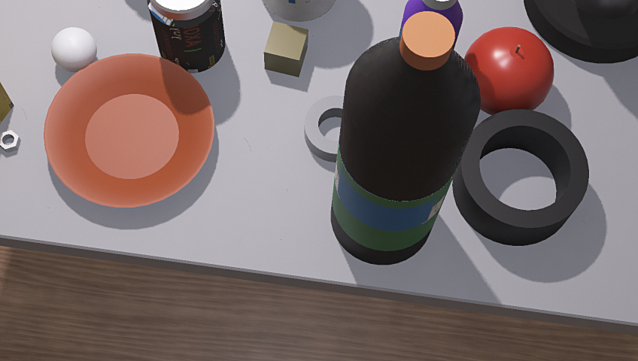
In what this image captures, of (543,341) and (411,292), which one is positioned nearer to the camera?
(411,292)

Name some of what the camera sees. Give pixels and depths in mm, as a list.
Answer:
- nut [13, 144]: 860 mm
- plate [129, 130]: 873 mm

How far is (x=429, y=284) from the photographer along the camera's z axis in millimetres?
834

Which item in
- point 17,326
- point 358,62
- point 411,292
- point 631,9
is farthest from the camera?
point 17,326

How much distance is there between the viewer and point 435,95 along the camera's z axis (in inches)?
23.35

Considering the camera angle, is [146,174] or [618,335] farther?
[618,335]

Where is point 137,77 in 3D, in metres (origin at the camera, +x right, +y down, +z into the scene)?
(-0.162, -0.092, 0.885)

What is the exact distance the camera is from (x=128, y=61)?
2.896 ft

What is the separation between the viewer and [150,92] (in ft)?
2.906

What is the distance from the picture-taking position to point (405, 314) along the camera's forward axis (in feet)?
4.765

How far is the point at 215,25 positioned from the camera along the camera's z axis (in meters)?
0.844

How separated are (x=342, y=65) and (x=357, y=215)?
0.673 feet

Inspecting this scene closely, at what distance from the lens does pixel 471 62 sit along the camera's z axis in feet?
2.789

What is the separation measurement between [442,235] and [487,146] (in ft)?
0.283

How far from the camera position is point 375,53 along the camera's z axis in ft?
2.033

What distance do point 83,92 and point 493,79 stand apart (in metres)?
0.357

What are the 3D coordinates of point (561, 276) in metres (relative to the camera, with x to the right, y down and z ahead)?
(0.205, 0.081, 0.839)

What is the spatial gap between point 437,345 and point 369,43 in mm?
648
